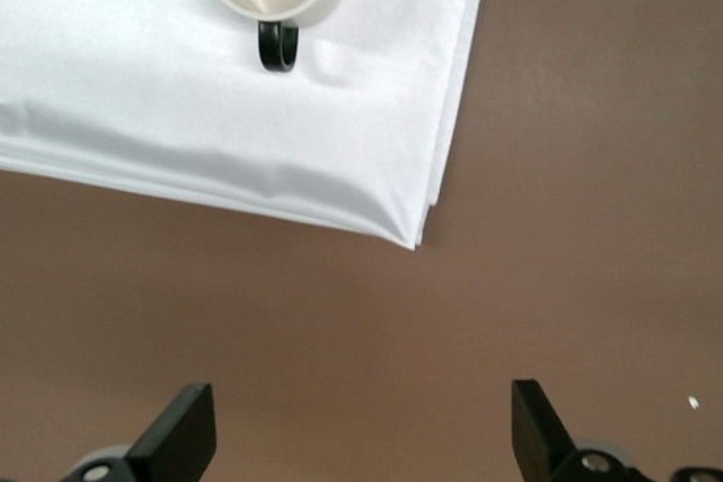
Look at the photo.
Prompt: To keep clear of the black handle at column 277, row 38, which way should the gripper head, left or right, from the camera's view?
Response: right

Prompt: To push the black handle away from the gripper, which side of it should your hand go on, right or left, as seen from the camera?
Response: right

Prompt: Where, left or right, would the cloth at column 123, row 81 be in a top-bottom flipped copy of the picture?
Response: left

